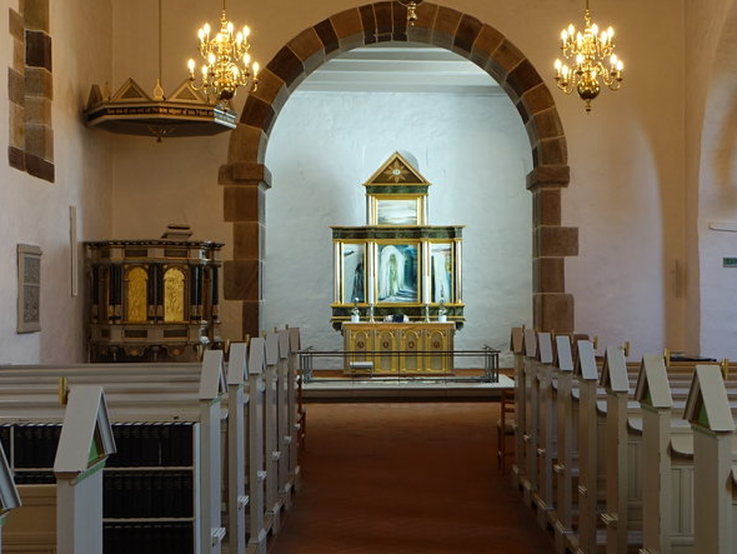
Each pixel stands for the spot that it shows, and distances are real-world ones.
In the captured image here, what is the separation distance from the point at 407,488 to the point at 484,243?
34.3ft

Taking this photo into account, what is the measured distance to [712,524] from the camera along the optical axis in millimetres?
3211

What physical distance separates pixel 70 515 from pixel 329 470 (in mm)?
6055

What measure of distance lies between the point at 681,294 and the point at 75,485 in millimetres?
10360

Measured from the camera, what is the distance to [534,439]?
23.6 feet

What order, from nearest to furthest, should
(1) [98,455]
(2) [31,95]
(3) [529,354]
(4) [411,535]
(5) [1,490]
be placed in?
(5) [1,490]
(1) [98,455]
(4) [411,535]
(3) [529,354]
(2) [31,95]

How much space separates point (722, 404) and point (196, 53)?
32.5ft

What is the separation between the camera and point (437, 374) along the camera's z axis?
50.2 feet

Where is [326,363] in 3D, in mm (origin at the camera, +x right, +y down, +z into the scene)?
(-667, 1398, 17351)

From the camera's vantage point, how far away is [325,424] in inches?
444

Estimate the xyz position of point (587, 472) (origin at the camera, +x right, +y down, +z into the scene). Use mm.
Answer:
(1100, 977, 5302)

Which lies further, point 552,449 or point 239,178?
point 239,178

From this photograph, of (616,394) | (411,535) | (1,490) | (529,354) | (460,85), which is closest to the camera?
(1,490)

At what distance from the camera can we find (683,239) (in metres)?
12.1

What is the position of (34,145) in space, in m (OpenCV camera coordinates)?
(-2.99, -1.17, 9.78)

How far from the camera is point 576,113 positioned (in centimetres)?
1211

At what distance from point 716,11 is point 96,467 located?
9.69 metres

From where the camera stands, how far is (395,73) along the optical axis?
16900mm

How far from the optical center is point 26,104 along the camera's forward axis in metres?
9.77

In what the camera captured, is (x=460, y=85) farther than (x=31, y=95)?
Yes

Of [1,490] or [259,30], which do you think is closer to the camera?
[1,490]

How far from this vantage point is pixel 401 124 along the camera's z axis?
17943 mm

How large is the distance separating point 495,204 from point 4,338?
34.9 feet
